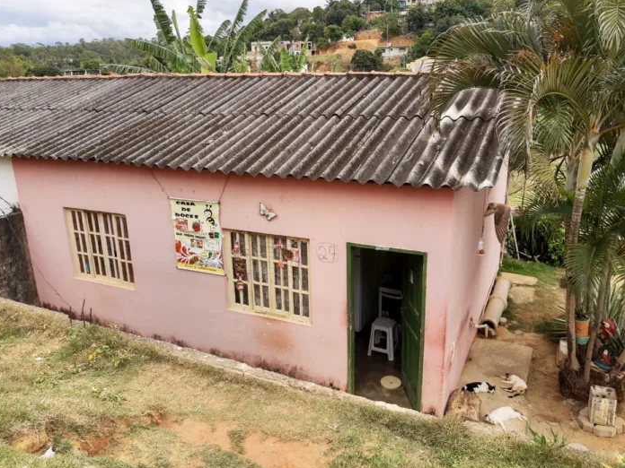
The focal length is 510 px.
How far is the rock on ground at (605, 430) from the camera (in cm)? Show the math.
Edges: (592, 430), (616, 432)
Physical span ≈ 30.4 cm
Span in pixels = √((616 - 592)² + (432 - 430)²) = 24 px
Depth = focal length × physical span / span in pixels = 510 × 30.4 / 24 = 646.0 cm
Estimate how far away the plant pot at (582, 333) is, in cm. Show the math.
Edges: (582, 319), (582, 345)
Physical span ≈ 33.7 cm
Span in pixels = 345 - 319 = 26 px
Depth = focal length × physical span / span in pixels = 510 × 33.7 / 26 = 661.0 cm
